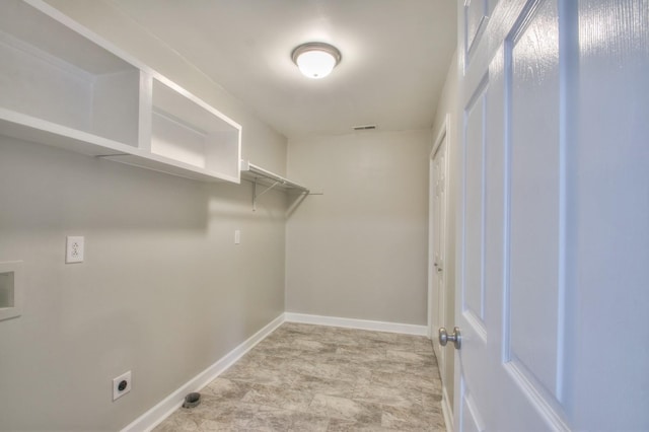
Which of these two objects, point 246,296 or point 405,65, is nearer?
point 405,65

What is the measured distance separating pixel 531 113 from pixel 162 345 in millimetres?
2253

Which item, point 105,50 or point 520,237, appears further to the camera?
point 105,50

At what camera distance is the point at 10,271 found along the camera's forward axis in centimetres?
117

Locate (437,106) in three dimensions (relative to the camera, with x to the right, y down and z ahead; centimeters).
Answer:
(108, -104, 281)

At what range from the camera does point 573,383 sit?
36 cm

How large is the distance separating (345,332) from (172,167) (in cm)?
272

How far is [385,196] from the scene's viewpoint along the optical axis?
3.62 meters

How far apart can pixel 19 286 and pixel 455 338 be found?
66.1 inches

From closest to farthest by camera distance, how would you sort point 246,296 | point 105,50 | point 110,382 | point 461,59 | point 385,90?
point 461,59, point 105,50, point 110,382, point 385,90, point 246,296

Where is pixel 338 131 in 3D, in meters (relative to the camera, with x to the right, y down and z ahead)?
(0.17, -1.04, 3.61)

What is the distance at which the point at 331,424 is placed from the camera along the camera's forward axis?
191 centimetres

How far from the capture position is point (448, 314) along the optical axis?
81.8 inches

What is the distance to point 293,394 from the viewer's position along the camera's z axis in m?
2.22

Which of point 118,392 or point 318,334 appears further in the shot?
point 318,334

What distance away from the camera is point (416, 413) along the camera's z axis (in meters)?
2.04

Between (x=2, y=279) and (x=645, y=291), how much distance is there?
5.89ft

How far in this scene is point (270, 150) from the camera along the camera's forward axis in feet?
11.3

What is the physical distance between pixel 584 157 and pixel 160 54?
2.25m

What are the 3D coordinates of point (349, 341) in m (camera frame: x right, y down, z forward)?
(0.27, 1.38, 3.26)

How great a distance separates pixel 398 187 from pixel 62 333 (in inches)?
126

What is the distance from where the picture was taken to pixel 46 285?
4.25ft

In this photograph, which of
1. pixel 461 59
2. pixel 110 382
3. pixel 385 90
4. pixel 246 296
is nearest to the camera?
pixel 461 59
